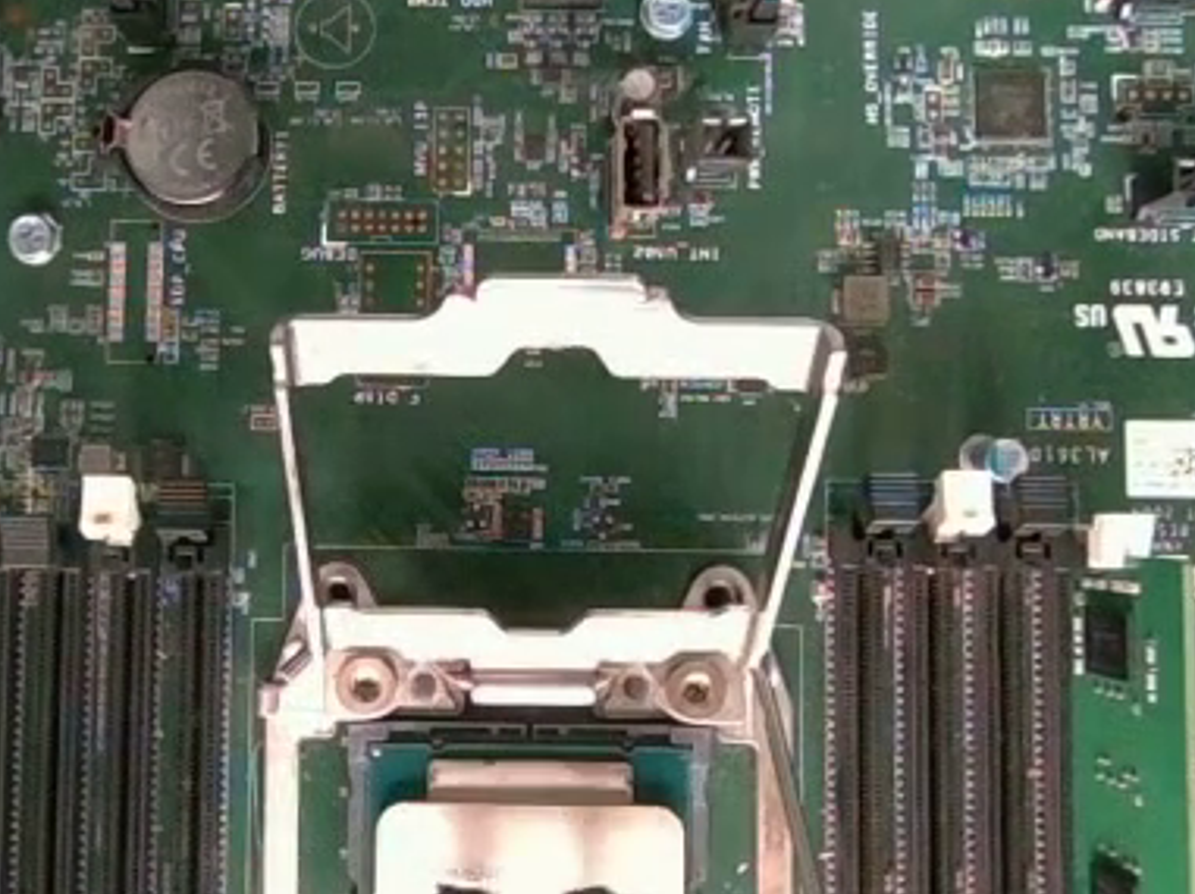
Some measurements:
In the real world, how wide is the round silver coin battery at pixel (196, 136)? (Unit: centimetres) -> 2.1 centimetres.
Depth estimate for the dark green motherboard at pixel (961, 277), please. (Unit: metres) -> 0.185 metres.
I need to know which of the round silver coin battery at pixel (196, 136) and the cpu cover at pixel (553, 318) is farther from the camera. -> The round silver coin battery.
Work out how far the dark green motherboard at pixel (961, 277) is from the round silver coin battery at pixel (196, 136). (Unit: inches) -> 4.5 inches.
